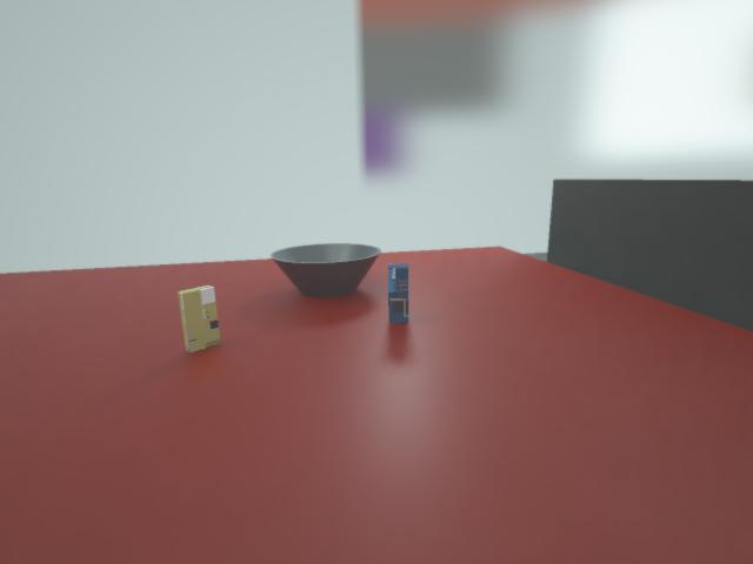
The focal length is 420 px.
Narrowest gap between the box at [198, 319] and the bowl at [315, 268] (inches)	5.0 inches
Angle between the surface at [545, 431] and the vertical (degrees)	90°
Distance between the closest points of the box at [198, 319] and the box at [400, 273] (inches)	6.7 inches
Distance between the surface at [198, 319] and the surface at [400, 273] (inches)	7.8 inches
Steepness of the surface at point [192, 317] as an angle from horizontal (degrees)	89°
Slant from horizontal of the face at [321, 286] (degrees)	55°
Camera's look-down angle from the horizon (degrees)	14°
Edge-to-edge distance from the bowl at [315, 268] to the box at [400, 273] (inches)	2.9 inches
